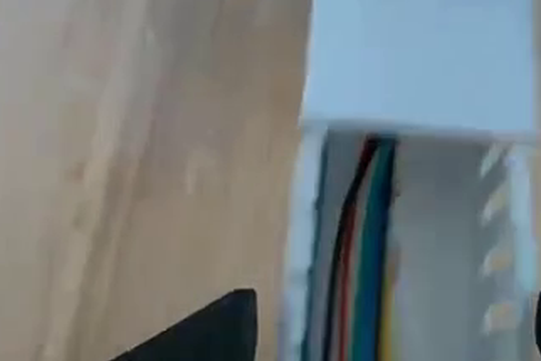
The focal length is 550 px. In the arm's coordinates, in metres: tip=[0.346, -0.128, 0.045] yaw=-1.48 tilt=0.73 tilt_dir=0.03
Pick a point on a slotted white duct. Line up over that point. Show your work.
Slotted white duct: pixel (415, 318)
Going straight down, the gripper lands at: (357, 356)
Error right in the picture ≈ 0.017 m
Error up in the picture ≈ 0.010 m
Picture right, in the arm's axes = (cos(yaw), sin(yaw)) = (cos(-1.48), sin(-1.48)) = (0.091, -0.996)
Picture up, in the arm's axes = (-sin(yaw), cos(yaw)) = (0.996, 0.091)
Move = error right × picture right + error up × picture up = 0.017 × (0.091, -0.996) + 0.010 × (0.996, 0.091) = (0.012, -0.016) m
New position = tip + move = (0.346, -0.128) + (0.012, -0.016) = (0.358, -0.144) m
Length of the move = √(0.012² + (-0.016)²) = 0.02000 m
Already lined up (within 0.02 m)? 0.02000 ≥ 0.02, so no
